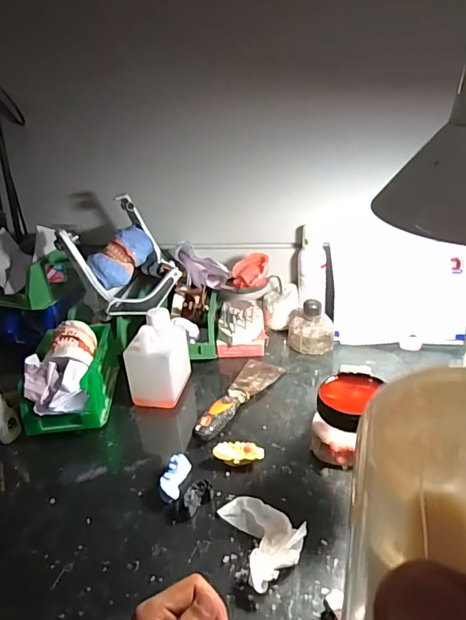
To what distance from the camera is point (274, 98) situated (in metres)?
1.09

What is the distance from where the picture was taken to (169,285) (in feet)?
2.50

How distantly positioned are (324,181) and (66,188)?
1.968 feet

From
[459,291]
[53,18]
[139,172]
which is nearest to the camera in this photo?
[459,291]

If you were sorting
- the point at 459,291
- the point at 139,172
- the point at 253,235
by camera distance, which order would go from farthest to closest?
the point at 253,235 → the point at 139,172 → the point at 459,291

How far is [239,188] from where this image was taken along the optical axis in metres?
1.13

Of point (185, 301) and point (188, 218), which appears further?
point (188, 218)

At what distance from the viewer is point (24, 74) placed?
2.632 feet

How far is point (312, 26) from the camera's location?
1.00 meters

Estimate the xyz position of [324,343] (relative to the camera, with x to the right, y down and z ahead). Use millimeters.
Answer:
(152, 56, 757)

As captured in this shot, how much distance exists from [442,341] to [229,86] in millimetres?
747

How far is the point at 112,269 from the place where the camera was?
74.1 centimetres

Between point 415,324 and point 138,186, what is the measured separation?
0.67 m

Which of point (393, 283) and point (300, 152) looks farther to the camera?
point (300, 152)

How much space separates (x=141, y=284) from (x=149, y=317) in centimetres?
19.2

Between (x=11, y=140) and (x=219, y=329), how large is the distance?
496 mm

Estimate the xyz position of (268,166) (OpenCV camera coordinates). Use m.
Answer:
(0.087, -0.356, 1.125)

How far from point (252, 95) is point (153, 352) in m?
0.73

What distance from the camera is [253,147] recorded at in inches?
43.22

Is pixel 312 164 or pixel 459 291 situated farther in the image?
pixel 312 164

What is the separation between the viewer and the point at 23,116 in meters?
0.79

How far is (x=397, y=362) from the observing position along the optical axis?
74.4 cm

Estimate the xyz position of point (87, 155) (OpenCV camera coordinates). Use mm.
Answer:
(-296, -315, 923)
